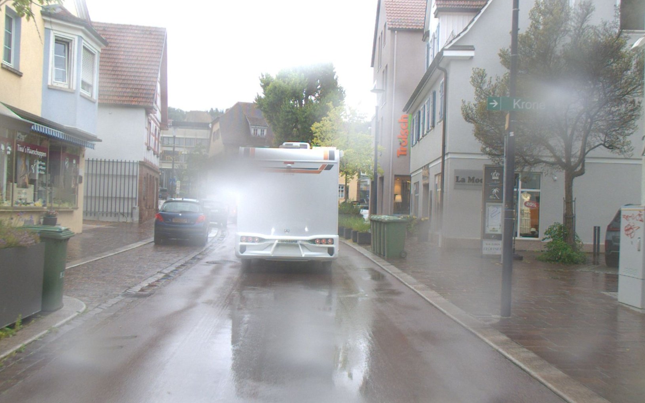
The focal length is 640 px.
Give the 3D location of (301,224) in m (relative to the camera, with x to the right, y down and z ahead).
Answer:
(-0.45, 0.47, 13.59)

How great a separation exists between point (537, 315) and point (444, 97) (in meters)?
15.4

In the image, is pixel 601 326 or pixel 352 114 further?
pixel 352 114

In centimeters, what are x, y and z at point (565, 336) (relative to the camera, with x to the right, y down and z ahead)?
(276, 146, 731)

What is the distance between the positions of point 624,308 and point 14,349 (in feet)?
26.7

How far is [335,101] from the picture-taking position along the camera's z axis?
1453 inches

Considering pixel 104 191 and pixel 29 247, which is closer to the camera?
pixel 29 247

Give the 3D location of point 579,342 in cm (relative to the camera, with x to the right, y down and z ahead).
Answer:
(282, 147, 708)

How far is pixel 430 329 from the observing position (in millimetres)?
7896

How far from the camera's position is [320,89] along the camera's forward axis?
132 ft

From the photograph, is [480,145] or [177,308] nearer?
[177,308]

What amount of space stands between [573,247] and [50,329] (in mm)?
14864

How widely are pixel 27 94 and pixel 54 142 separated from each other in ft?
9.87

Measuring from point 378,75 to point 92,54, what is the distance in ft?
89.1

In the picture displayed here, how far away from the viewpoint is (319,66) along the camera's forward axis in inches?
1548

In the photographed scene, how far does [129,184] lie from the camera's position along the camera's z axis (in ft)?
108

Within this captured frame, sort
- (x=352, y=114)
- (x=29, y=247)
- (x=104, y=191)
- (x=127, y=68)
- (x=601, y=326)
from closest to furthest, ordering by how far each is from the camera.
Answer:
(x=29, y=247) → (x=601, y=326) → (x=352, y=114) → (x=104, y=191) → (x=127, y=68)

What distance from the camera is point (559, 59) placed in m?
18.1

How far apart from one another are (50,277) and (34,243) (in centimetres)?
103

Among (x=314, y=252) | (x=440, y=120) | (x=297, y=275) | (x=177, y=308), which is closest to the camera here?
(x=177, y=308)

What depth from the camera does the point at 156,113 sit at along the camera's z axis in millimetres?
34641

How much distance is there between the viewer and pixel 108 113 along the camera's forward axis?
108 ft

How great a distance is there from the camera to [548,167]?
2160cm
